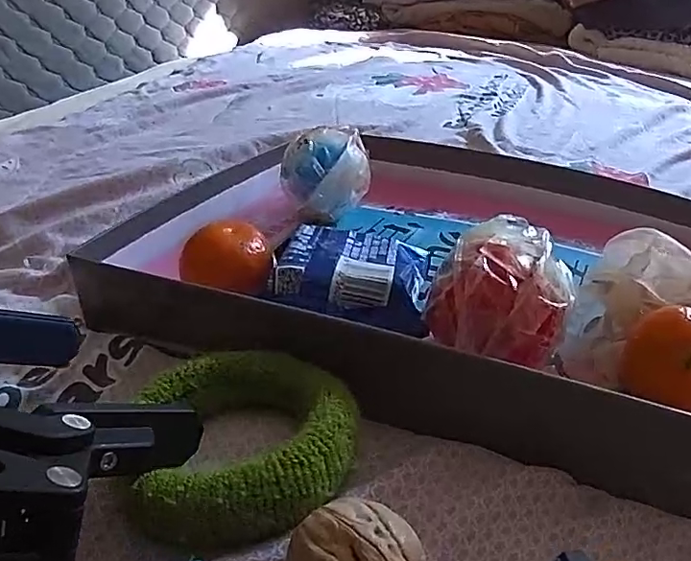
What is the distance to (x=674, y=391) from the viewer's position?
0.528ft

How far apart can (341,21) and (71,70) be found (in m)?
0.69

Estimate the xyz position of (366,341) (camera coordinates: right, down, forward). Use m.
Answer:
(0.006, 0.019, 0.184)

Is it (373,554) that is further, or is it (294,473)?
(294,473)

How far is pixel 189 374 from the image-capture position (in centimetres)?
18.7

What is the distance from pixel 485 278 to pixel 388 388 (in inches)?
1.85

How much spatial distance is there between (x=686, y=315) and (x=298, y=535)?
5.40 inches

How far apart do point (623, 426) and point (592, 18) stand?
3.918 feet

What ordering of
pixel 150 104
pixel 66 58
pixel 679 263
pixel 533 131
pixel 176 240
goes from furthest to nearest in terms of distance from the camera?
1. pixel 66 58
2. pixel 150 104
3. pixel 533 131
4. pixel 176 240
5. pixel 679 263

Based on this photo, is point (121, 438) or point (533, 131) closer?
point (121, 438)

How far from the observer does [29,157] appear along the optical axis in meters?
0.50

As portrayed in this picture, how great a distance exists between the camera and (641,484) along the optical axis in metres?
0.16

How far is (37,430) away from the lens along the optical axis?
0.365 feet

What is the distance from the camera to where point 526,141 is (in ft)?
1.60

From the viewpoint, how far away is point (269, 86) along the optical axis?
661 mm

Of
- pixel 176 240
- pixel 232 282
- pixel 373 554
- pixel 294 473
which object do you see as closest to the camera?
pixel 373 554

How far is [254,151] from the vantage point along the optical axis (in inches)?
17.95

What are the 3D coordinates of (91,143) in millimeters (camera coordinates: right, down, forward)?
(-244, -143, 528)

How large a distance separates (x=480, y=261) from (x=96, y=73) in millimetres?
898

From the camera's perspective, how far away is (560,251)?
307 mm

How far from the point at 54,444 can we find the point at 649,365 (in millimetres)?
169

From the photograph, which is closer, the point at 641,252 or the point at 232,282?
the point at 641,252

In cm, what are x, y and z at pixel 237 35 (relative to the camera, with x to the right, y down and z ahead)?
(-22.9, -52.7, 116.4)
